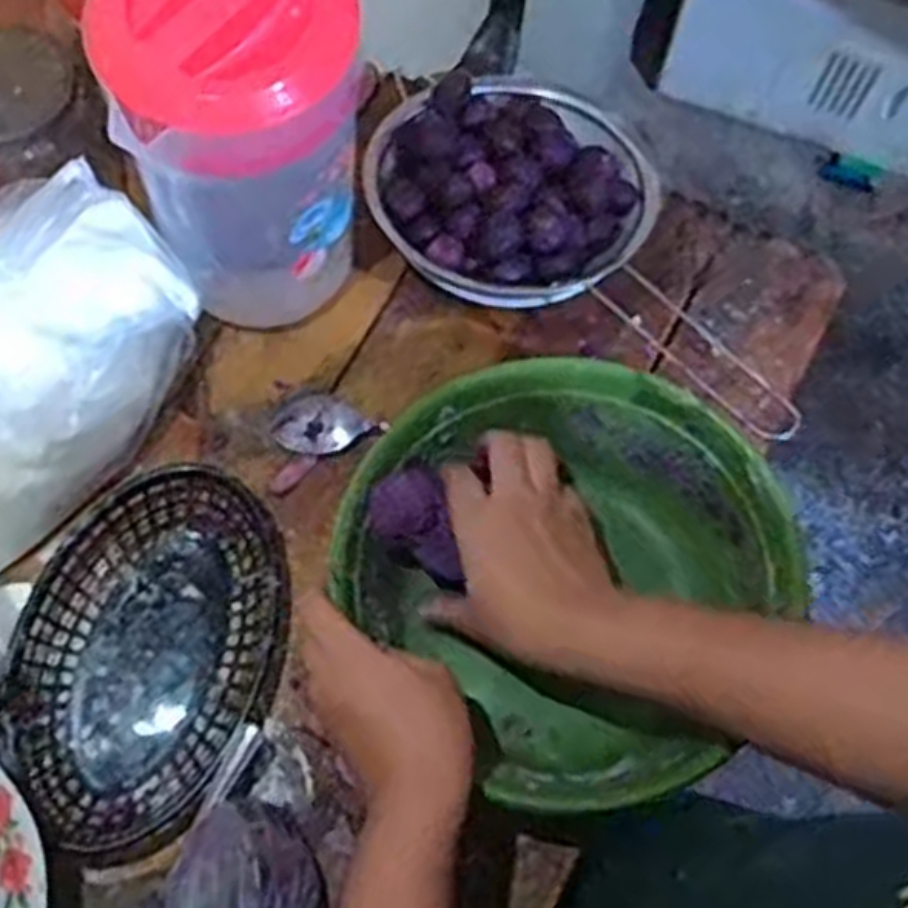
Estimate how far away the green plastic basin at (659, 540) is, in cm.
65.1
